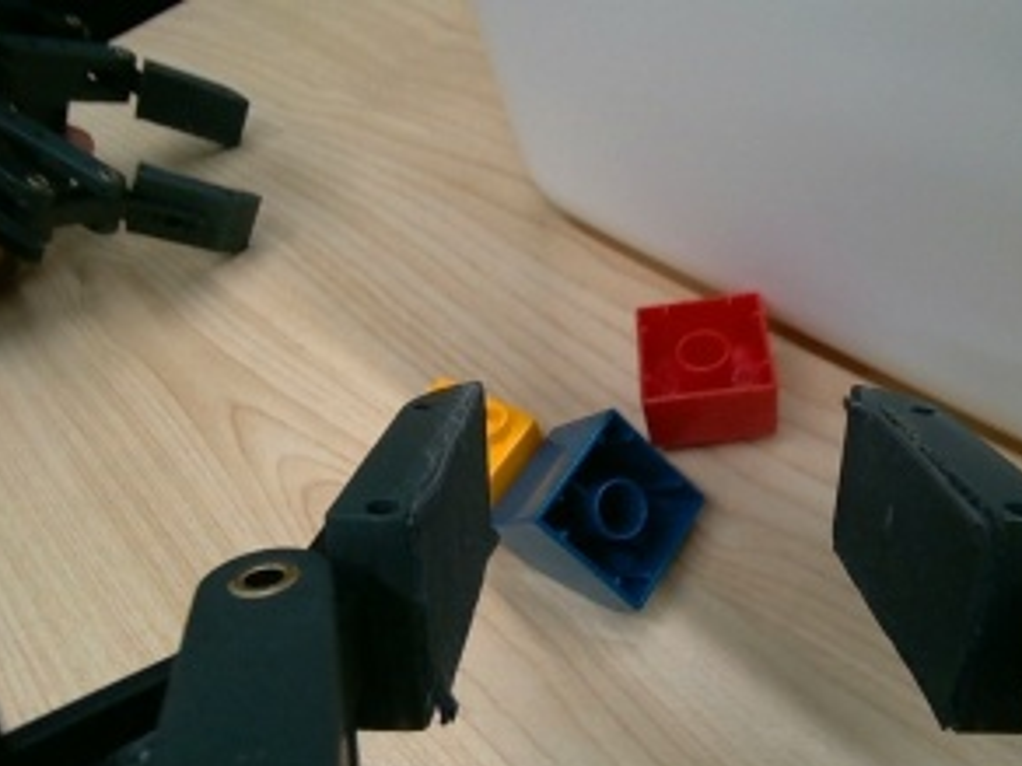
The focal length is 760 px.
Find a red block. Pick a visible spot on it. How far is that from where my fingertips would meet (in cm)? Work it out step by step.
Where the fingertips would meet: at (664, 463), depth ≈ 11.2 cm
Red block: at (705, 358), depth ≈ 18.8 cm
Forward = object depth - fingertip depth = 18.8 - 11.2 = 7.6 cm
Right of the fingertips ≈ 1.6 cm
Down from the fingertips ≈ -2.2 cm
Distance = √(forward² + right² + down²) = √(7.6² + 1.6² + (-2.2)²) = 8.1 cm
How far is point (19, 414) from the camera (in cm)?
25.0
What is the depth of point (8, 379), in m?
0.26
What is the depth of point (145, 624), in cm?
19.2
